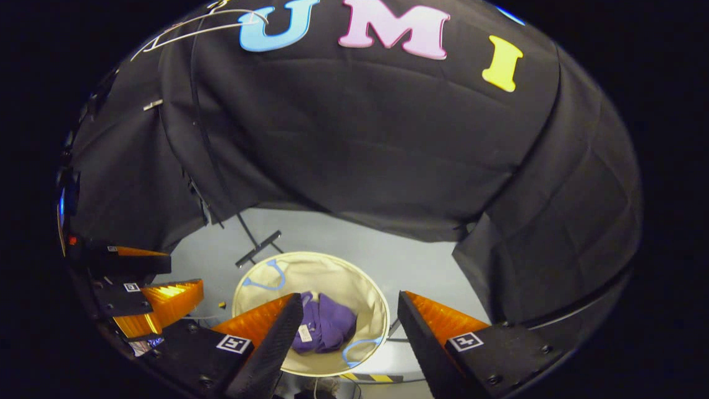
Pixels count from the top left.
Query: So how far away from us is the spot at x=460, y=125 in this picture in millimeters?
Result: 618
Query: What's the range from the camera to the spot at x=345, y=156 in millimeters?
Result: 754
Query: I'd like to know the distance between the spot at x=460, y=125 and the spot at x=345, y=156. (in millimeters)
Result: 467
Query: which of the spot at x=203, y=214 and the spot at x=417, y=158 does the camera see from farther away
Result: spot at x=203, y=214
